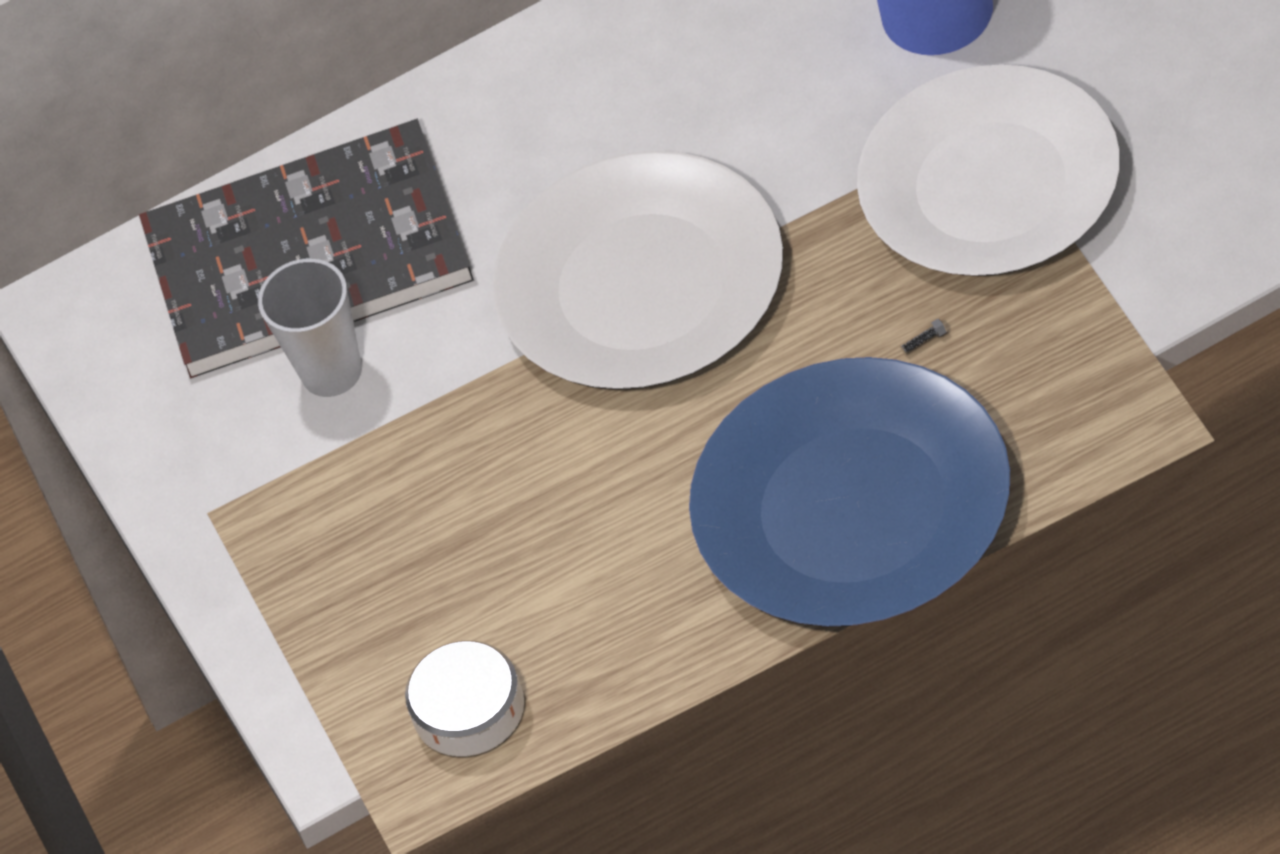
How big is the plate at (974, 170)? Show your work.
Real span ≈ 20.4 cm
Opposite edges: (858, 170), (1118, 170)
Apparent span = 1118 - 858 = 260 px
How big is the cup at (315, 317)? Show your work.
Real span ≈ 11.0 cm
Opposite edges: (284, 265), (355, 383)
Apparent span = √((355 - 284)² + (383 - 265)²) = 138 px
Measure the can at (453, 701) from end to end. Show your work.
Real span ≈ 8.4 cm
Opposite edges: (411, 717), (517, 679)
Apparent span = √((517 - 411)² + (717 - 679)²) = 113 px
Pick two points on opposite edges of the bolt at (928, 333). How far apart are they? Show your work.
Real span ≈ 3.8 cm
Opposite edges: (902, 351), (943, 324)
Apparent span = √((943 - 902)² + (351 - 324)²) = 49 px
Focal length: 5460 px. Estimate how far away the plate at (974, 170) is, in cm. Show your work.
Depth = focal length × real span / apparent span = 5460 × 20.4 / 260 = 428.4 cm
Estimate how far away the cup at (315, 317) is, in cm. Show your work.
Depth = focal length × real span / apparent span = 5460 × 11.0 / 138 = 435.2 cm
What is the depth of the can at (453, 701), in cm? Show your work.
Depth = focal length × real span / apparent span = 5460 × 8.4 / 113 = 405.9 cm
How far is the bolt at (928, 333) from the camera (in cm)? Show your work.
Depth = focal length × real span / apparent span = 5460 × 3.8 / 49 = 423.4 cm
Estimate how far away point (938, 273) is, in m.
4.23
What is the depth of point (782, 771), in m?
4.97
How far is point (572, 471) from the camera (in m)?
4.19
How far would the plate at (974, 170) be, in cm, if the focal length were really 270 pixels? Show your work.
Depth = focal length × real span / apparent span = 270 × 20.4 / 260 = 21.2 cm
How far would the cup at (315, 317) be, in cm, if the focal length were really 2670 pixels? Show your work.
Depth = focal length × real span / apparent span = 2670 × 11.0 / 138 = 212.8 cm
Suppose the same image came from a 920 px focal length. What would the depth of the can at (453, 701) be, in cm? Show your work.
Depth = focal length × real span / apparent span = 920 × 8.4 / 113 = 68.4 cm
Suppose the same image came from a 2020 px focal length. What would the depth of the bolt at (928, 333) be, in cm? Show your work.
Depth = focal length × real span / apparent span = 2020 × 3.8 / 49 = 156.7 cm
